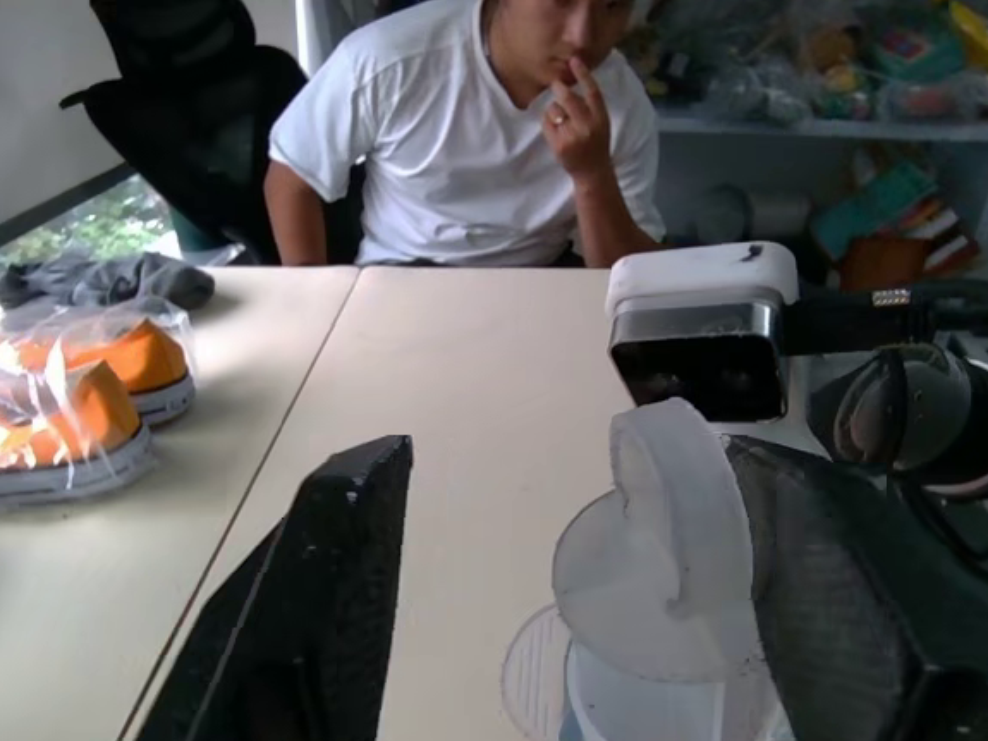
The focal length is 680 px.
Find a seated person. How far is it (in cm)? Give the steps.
Position in the image: (483, 133)
Edges: (272, 131), (657, 131)
Apparent size = 657 - 272 = 385 px
Physical size: about 56.6 cm
Distance from the camera = focal length * physical size / apparent size = 680 * 56.6 / 385 = 100.0 cm
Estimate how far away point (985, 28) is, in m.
1.332
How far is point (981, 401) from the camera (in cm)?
28.3
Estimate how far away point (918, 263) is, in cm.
142.5
